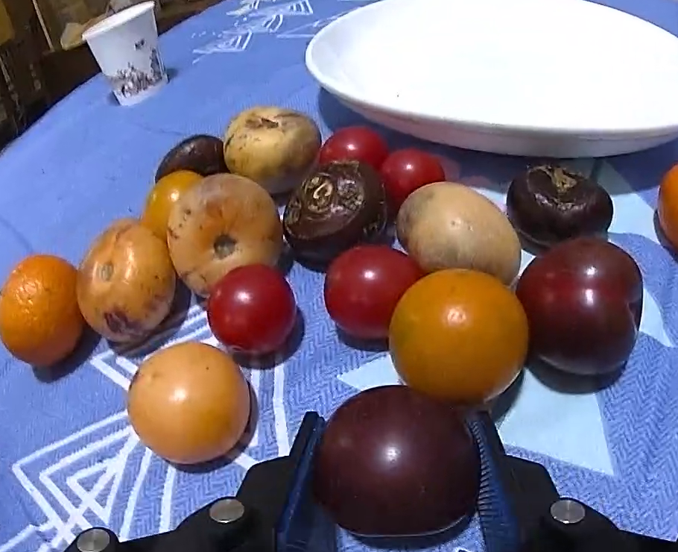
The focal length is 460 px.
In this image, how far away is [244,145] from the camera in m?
0.196

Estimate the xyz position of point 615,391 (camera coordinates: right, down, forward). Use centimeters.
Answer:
(8.3, 3.4, 11.8)

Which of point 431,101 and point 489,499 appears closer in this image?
point 489,499

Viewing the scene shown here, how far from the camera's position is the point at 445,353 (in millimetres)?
107

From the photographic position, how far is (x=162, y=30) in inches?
43.31

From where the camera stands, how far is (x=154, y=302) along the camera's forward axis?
0.159 meters

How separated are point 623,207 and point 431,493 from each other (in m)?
0.153

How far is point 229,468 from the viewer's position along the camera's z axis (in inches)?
5.09

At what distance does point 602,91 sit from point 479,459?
0.795 ft

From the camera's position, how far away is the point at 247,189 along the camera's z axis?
0.529ft

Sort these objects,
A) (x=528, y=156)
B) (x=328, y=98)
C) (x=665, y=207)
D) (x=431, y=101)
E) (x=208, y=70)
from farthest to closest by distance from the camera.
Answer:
(x=208, y=70) > (x=328, y=98) > (x=431, y=101) > (x=528, y=156) > (x=665, y=207)

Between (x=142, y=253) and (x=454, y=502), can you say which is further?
(x=142, y=253)

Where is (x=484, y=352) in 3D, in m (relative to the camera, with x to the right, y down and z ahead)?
(0.035, 0.018, 0.105)

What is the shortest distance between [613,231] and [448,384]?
0.362 ft

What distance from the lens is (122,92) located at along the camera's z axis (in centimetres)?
37.2

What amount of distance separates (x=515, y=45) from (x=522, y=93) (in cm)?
8.5

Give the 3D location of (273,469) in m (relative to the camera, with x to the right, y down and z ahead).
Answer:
(-0.015, 0.041, 0.093)

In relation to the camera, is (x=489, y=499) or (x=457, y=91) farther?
(x=457, y=91)

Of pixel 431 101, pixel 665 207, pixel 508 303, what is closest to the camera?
pixel 508 303

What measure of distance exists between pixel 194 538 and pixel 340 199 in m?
0.124

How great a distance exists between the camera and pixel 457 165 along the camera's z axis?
20.8cm

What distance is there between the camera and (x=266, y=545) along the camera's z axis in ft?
0.232

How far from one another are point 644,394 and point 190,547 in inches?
5.11
